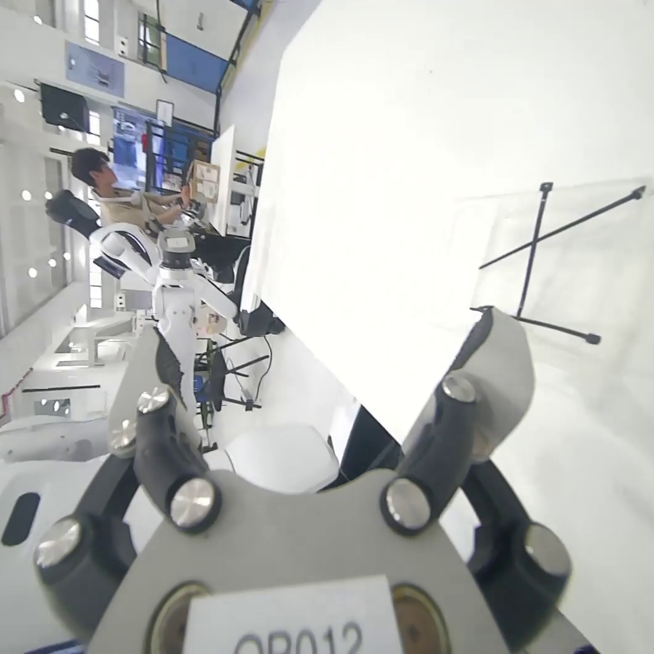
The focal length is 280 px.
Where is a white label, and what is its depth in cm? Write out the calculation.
Pixel: (348, 616)
Edges: (189, 614), (394, 614)
Size in the image = 394 - 189 = 205 px
Actual size ≈ 3.3 cm
Depth = focal length × actual size / size in the image = 280 × 3.3 / 205 = 4.5 cm
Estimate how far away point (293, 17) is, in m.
2.243
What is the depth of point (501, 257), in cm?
21.1
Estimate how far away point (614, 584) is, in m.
0.145
